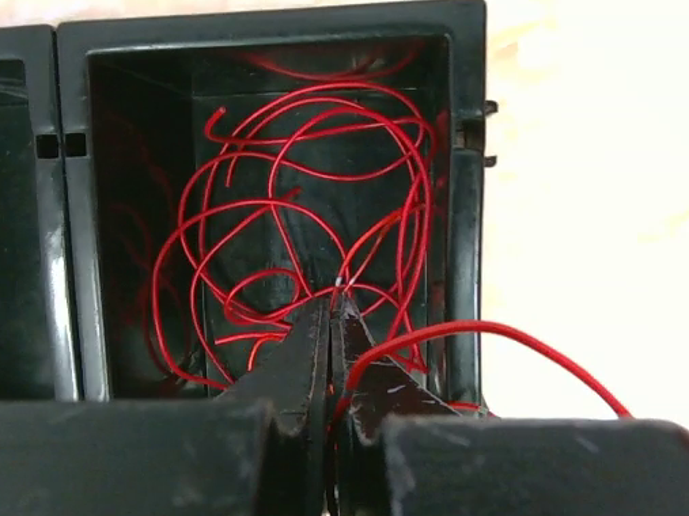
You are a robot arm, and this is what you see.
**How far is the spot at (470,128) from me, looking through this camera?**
5.5 inches

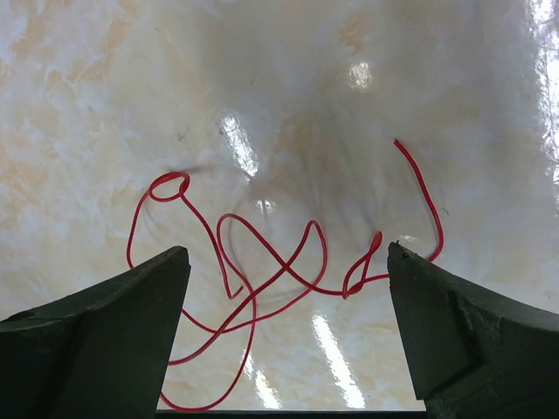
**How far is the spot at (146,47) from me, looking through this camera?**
6.2 inches

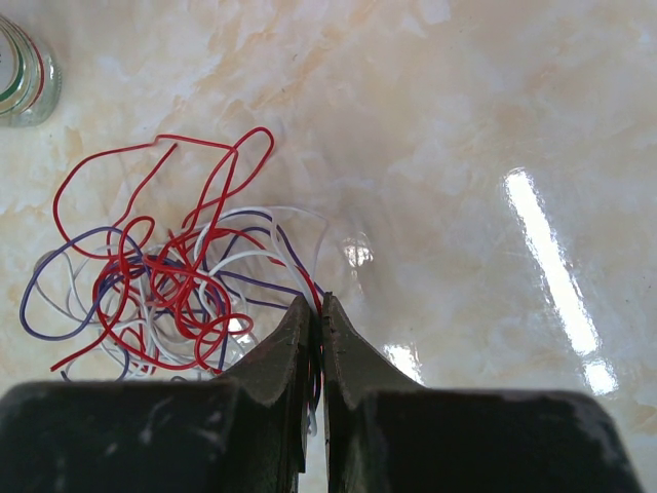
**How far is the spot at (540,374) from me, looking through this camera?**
7.3 inches

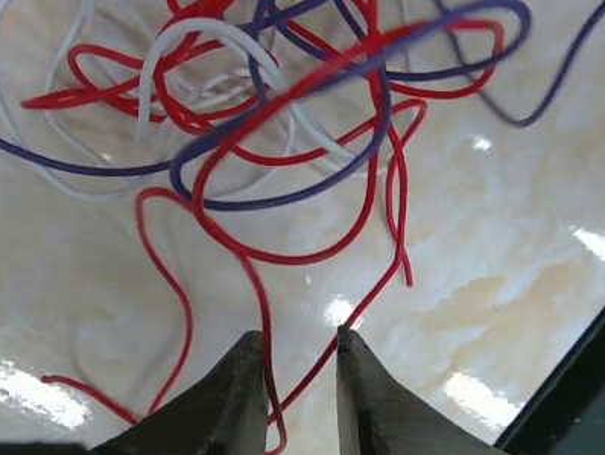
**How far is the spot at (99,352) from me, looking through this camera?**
6.5 inches

